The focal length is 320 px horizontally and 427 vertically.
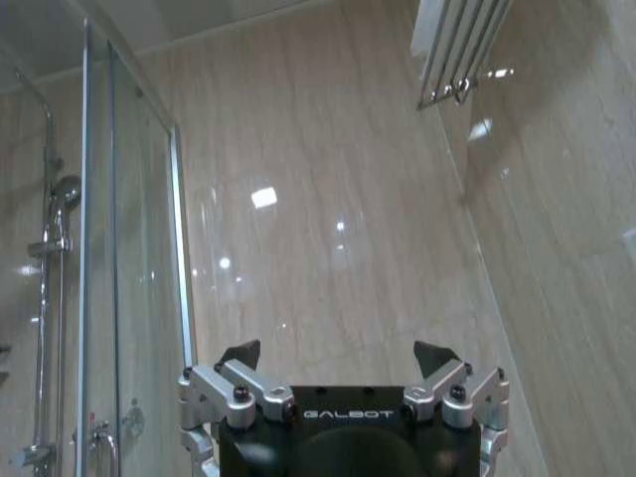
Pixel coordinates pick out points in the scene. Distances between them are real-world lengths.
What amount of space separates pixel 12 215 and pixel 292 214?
1.033 metres

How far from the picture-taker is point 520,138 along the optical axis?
0.786 m

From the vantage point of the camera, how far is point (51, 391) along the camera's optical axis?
999mm

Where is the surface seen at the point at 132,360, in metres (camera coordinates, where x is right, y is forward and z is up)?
(-0.433, 0.737, -0.205)

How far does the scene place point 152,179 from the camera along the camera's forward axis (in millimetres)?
1017

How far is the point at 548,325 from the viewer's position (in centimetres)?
79.6

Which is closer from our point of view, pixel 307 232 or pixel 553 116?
pixel 553 116

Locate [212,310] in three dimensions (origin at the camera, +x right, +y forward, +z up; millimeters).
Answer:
(-361, 1069, -171)

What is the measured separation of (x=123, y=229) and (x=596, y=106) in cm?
101.7

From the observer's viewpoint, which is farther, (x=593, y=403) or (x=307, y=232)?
(x=307, y=232)

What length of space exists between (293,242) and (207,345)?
0.377 m

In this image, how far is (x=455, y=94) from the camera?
90.2cm

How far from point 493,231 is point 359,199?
0.430m

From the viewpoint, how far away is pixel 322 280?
107.5cm

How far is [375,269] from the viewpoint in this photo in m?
1.073

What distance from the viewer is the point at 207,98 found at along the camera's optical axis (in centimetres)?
126.4

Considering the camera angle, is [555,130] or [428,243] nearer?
[555,130]

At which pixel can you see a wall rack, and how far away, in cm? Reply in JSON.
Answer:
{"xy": [459, 51], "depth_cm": 79.5}
